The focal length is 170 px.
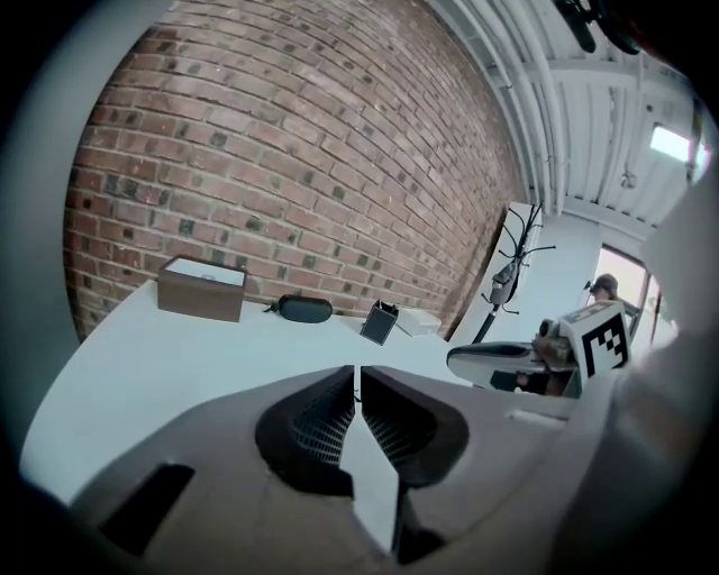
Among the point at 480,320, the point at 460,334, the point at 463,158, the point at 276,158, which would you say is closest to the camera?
the point at 276,158

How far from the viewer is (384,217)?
0.604m

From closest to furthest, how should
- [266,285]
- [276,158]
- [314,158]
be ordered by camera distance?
[276,158] < [314,158] < [266,285]

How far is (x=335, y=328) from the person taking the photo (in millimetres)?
543

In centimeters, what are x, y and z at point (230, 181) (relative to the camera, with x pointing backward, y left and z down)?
(-32.7, 32.3, -25.7)

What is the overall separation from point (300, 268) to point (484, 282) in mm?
1377

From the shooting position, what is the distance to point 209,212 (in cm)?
32.8

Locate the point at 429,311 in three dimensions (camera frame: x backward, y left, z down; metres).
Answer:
(-1.052, -0.456, 0.182)

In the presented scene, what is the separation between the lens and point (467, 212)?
881mm

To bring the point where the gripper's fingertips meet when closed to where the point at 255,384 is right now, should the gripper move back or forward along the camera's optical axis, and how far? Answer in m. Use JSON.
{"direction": "forward", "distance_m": 0.131}

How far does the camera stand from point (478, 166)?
0.779 metres

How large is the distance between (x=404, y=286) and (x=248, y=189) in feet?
2.411

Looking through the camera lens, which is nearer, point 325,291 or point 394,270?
point 325,291

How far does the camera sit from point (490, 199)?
0.981m

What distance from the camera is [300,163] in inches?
15.57

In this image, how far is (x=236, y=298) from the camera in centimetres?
33.3

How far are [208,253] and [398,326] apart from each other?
77.5cm

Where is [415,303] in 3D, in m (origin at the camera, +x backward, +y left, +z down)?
(-0.926, -0.312, 0.113)

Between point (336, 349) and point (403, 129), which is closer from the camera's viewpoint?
point (336, 349)

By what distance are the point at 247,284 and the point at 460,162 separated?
1.089 m

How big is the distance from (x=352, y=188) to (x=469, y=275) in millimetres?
1147

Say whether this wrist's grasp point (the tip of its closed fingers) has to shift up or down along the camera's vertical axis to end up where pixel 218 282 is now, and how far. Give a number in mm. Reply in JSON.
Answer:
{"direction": "up", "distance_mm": 56}

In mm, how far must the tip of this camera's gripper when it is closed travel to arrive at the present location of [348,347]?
388

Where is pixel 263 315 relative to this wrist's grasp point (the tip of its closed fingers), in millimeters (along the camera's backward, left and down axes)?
(-326, 278, 34)

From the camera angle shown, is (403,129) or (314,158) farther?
(403,129)

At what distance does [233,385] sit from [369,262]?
1.826ft

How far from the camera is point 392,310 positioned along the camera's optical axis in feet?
1.930
